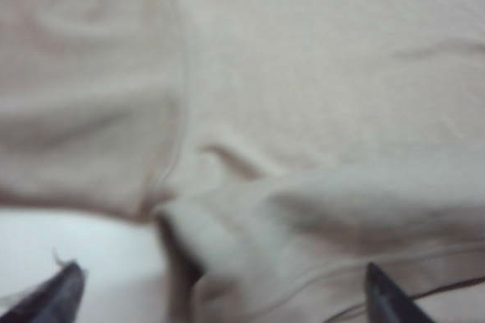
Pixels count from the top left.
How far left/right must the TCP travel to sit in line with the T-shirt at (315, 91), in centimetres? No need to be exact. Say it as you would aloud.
five centimetres to the right

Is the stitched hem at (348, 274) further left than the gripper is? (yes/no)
no

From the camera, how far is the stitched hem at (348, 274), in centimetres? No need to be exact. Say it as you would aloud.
eighteen centimetres

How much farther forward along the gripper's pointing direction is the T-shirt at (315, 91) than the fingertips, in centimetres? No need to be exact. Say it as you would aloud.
fifteen centimetres

